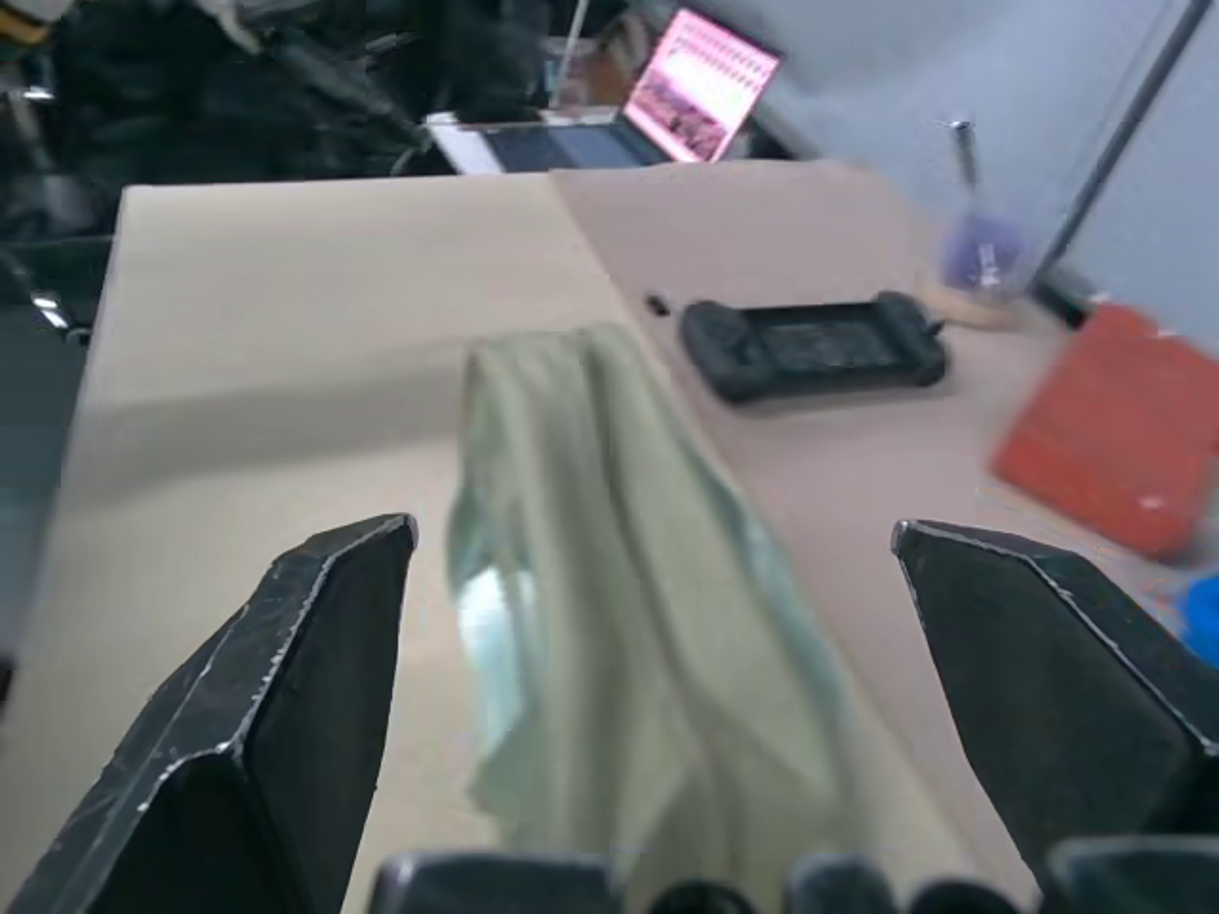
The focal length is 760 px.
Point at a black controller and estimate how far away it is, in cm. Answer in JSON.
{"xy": [759, 353], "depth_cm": 53.5}
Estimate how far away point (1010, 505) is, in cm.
50.1
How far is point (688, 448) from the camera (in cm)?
28.4
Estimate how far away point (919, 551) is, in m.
0.098
